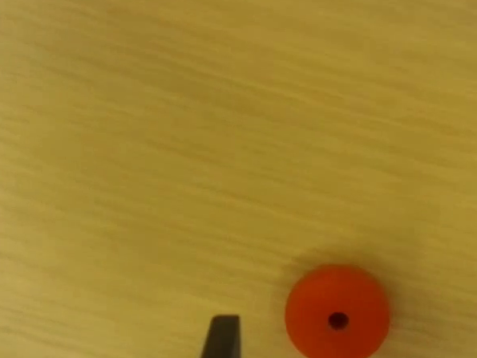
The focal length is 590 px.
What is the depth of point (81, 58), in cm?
19.3
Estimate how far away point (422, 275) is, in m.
0.212
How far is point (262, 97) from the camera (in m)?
0.194
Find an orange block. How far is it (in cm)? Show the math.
Pixel: (337, 304)
Edges: (284, 315), (390, 315)
Span in pixels = 390 - 284 = 106 px
True span ≈ 3.8 cm
Distance = focal length · true span / span in pixels = 590 · 3.8 / 106 = 21.2 cm
